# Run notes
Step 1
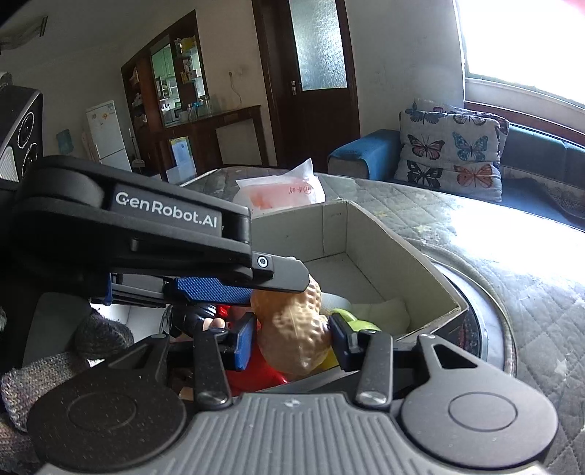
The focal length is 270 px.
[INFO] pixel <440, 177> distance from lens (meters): 1.239
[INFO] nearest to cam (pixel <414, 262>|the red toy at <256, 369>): red toy at <256, 369>
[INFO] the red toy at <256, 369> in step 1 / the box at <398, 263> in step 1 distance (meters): 0.140
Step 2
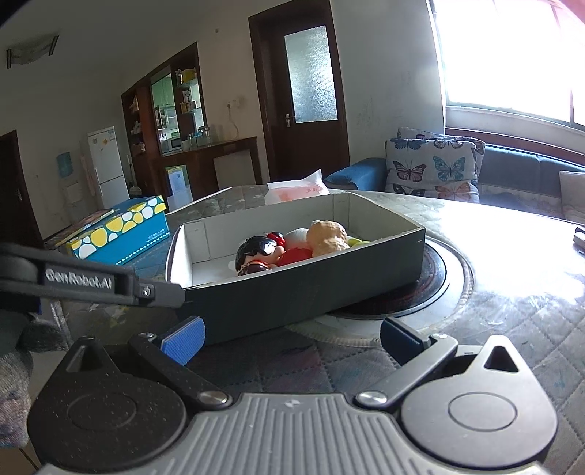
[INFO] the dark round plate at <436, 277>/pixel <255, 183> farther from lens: pixel <255, 183>
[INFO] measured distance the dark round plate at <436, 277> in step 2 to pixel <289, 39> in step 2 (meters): 2.823
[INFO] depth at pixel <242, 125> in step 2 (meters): 2.526
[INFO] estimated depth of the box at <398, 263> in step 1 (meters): 0.214
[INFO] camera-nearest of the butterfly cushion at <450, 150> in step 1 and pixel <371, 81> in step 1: butterfly cushion at <450, 150> in step 1
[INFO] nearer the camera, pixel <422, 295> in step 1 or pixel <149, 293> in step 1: pixel <149, 293> in step 1
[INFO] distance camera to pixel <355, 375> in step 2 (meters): 0.207
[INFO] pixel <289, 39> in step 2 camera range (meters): 2.089
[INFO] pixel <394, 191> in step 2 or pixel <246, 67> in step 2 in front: pixel <394, 191> in step 2
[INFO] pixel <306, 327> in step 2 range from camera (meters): 0.268
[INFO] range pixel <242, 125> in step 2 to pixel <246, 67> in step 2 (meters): 0.635
